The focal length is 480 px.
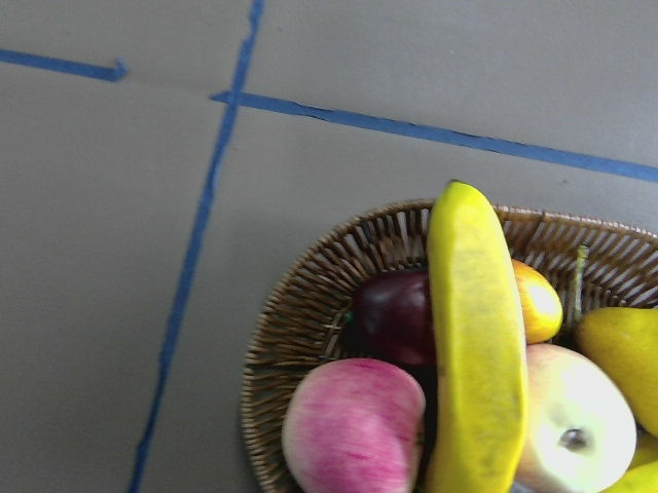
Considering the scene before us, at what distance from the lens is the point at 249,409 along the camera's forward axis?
28.6cm

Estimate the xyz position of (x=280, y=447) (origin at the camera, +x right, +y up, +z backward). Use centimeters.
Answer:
(-3.0, -12.3, -28.8)

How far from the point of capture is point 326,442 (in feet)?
0.778

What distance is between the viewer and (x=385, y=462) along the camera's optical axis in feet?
0.762

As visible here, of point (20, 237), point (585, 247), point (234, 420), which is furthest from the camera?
point (20, 237)

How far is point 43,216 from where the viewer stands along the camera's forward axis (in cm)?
35.1

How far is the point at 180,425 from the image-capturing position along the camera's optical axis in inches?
13.01

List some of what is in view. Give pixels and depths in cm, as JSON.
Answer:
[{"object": "dark fruit", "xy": [397, 314], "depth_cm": 26.9}]

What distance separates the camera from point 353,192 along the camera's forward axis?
1.109 feet

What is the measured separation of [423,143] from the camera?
0.339 meters

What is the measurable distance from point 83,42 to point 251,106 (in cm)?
14.2

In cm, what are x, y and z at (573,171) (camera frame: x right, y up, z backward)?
(16.9, 5.2, -33.0)

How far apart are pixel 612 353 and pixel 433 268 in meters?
0.119

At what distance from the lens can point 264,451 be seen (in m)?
0.286

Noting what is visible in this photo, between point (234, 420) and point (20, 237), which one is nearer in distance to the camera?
point (234, 420)

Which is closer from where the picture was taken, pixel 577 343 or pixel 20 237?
pixel 577 343

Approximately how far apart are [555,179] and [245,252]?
223 mm

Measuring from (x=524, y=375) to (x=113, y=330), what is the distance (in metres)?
0.273
